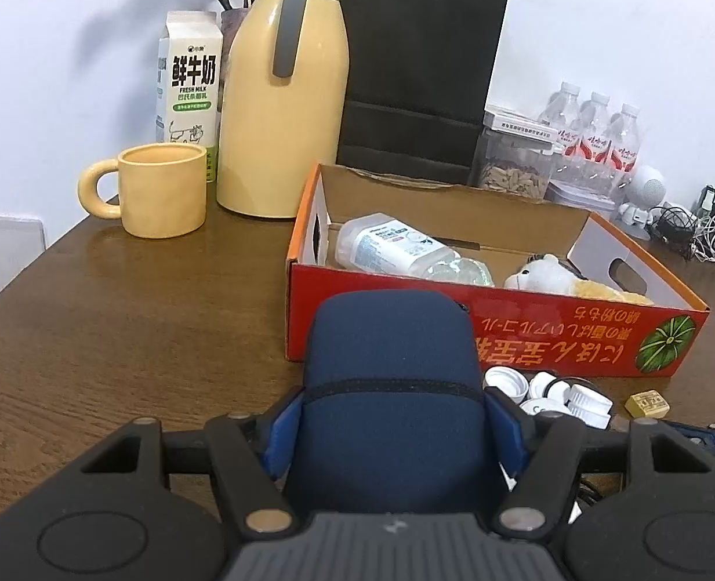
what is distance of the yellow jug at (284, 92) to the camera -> 396 millimeters
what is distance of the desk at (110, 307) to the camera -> 291 millimeters
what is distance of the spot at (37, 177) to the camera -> 686 millimeters
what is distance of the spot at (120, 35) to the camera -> 568 millimeters
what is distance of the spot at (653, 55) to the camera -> 560 millimeters
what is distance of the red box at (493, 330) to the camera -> 258 millimeters
